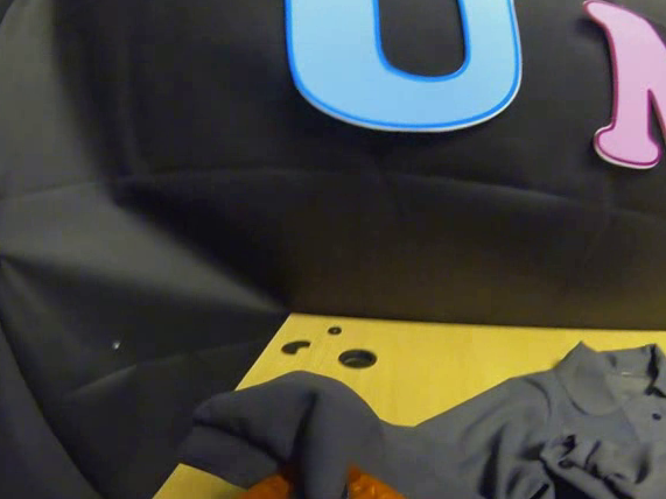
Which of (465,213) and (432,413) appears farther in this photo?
(465,213)

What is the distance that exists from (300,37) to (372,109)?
14.4 cm

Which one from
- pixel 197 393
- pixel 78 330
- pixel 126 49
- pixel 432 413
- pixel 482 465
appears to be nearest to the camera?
pixel 482 465

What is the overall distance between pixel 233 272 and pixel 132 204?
21.5 cm

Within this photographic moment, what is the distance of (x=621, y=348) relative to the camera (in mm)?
468

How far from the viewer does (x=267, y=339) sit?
25.91 inches

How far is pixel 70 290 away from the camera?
0.48 metres

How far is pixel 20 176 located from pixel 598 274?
925 mm

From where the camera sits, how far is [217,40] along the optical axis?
41.9 centimetres

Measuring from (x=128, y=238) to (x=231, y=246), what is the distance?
0.565 feet

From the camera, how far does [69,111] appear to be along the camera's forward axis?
1.473 feet

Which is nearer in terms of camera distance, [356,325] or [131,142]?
[131,142]

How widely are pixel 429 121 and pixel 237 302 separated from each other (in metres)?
0.45

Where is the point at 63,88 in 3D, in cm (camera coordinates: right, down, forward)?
(-42.1, -32.1, 43.3)

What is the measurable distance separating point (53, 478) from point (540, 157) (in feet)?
3.06

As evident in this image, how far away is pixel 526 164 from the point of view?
441mm

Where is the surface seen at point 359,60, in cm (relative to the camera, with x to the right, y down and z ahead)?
(3.4, -27.1, 41.1)

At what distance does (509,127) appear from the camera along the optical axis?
42.3cm

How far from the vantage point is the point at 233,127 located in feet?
1.56

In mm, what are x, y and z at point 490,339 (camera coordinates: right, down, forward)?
(253, 156, 542)

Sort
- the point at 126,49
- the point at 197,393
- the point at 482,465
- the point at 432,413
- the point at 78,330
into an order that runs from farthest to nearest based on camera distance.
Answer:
the point at 197,393 → the point at 78,330 → the point at 126,49 → the point at 432,413 → the point at 482,465

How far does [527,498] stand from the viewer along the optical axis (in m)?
0.21

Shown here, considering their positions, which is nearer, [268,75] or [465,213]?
[268,75]
